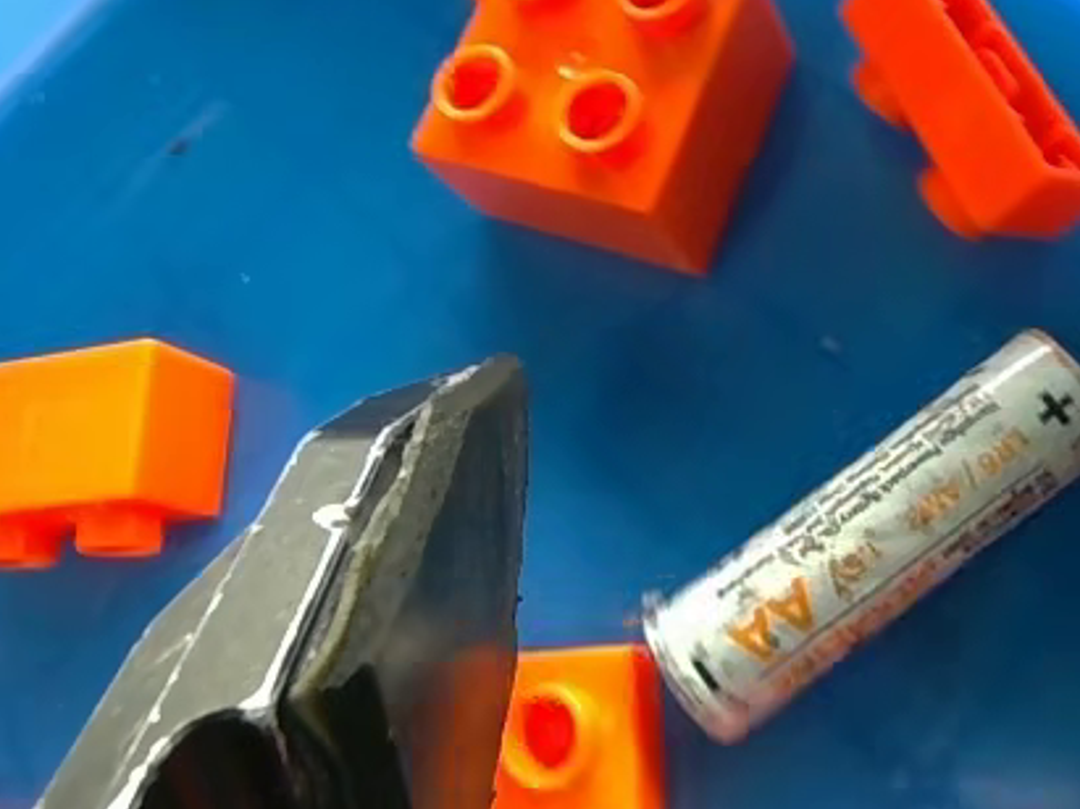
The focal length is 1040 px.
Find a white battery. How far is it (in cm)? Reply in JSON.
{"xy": [984, 455], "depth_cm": 9.8}
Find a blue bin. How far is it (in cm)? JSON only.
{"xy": [195, 177], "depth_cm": 15.3}
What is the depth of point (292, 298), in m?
0.141
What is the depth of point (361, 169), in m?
0.144
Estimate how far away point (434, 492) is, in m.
0.072
